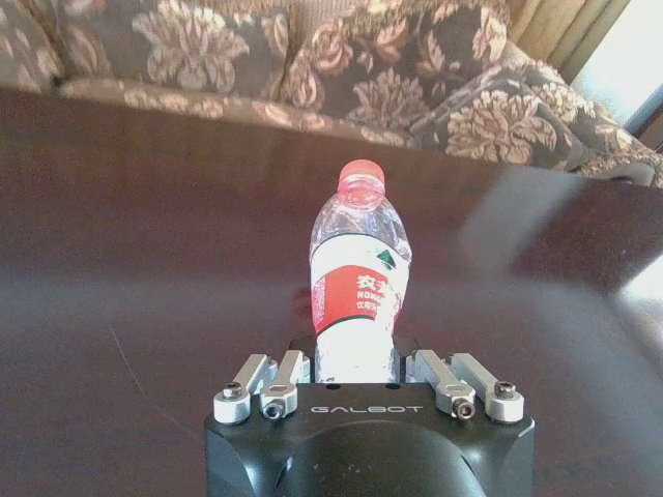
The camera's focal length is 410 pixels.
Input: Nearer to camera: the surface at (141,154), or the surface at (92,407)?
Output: The surface at (92,407)
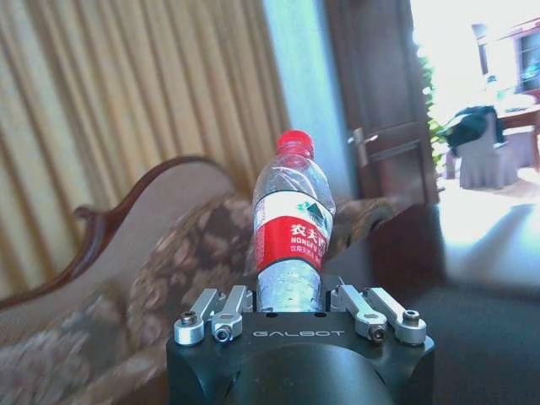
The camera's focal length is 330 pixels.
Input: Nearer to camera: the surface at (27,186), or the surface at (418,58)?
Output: The surface at (27,186)
